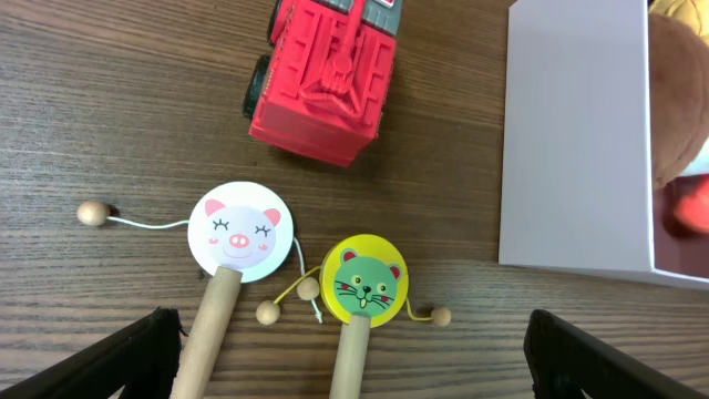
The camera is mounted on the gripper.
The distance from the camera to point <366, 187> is 20.8cm.
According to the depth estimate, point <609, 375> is 6.5cm from the camera.
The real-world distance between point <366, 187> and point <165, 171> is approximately 10.4cm.
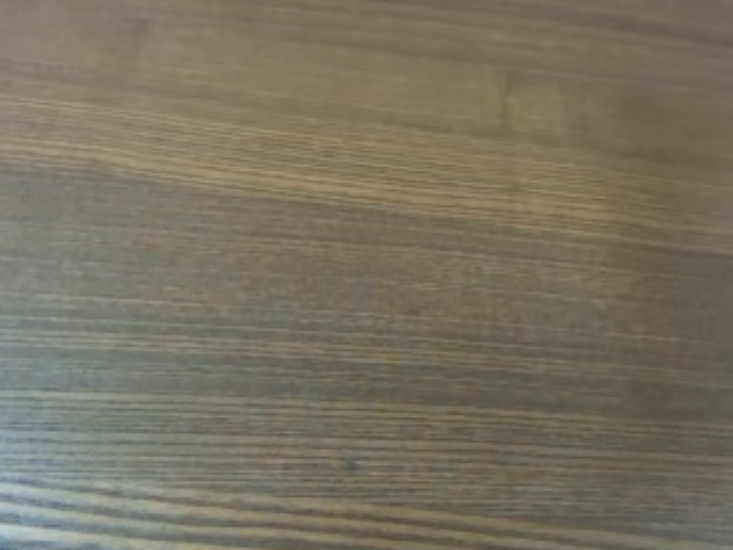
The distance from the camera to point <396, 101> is 32.3cm.
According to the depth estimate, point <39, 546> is 18.9cm from the camera.
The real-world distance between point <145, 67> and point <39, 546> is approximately 20.1cm.
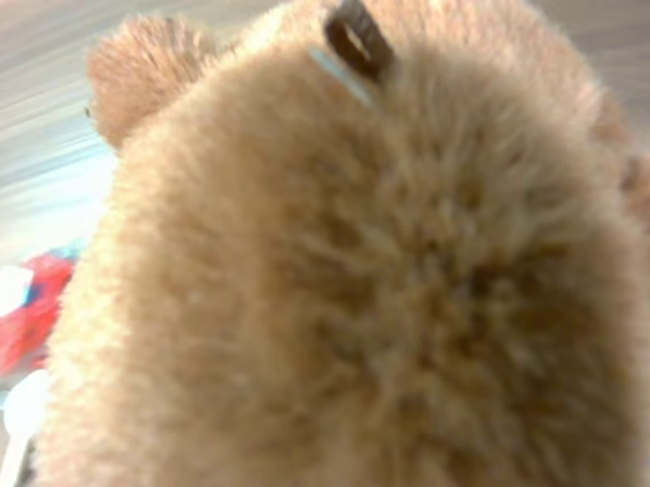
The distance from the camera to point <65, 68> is 44.5cm.
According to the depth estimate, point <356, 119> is 6.8cm from the camera.
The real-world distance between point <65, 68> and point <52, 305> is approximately 25.9cm.
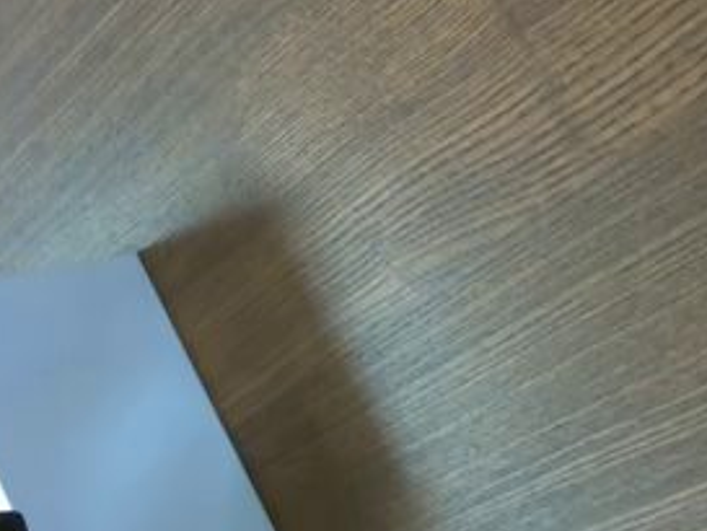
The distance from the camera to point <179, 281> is 31.9cm.
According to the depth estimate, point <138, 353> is 30.5cm from the camera.
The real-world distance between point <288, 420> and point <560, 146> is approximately 13.7cm.
